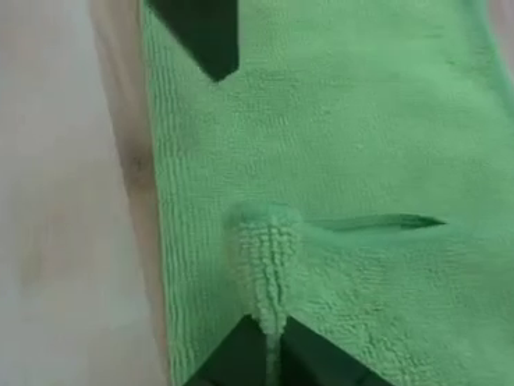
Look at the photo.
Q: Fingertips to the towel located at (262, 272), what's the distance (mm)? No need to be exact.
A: 16 millimetres
